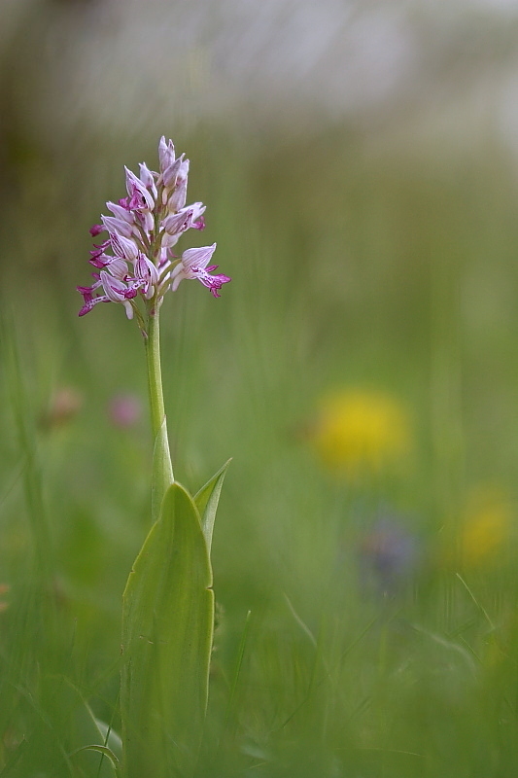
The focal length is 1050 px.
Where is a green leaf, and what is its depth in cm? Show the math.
Position in the image: (160, 471)
Edges: (154, 522), (164, 416)
Span in the image = √((164 - 154)² + (522 - 416)²) = 106 px
Actual span ≈ 3.6 cm
Depth = focal length × actual span / span in the image = 1050 × 3.6 / 106 = 35.7 cm
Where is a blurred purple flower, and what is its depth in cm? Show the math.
Position in the image: (389, 554)
Edges: (386, 593), (391, 516)
Span in the image = √((391 - 386)² + (593 - 516)²) = 77 px
Actual span ≈ 3.8 cm
Depth = focal length × actual span / span in the image = 1050 × 3.8 / 77 = 51.8 cm
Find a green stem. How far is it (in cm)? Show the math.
Position in the image: (156, 415)
Edges: (153, 310), (156, 516)
Span in the image = √((156 - 153)² + (516 - 310)²) = 206 px
Actual span ≈ 7.1 cm
Depth = focal length × actual span / span in the image = 1050 × 7.1 / 206 = 36.2 cm
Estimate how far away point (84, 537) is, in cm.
63.9
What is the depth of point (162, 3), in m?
0.629
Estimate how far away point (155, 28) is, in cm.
60.9
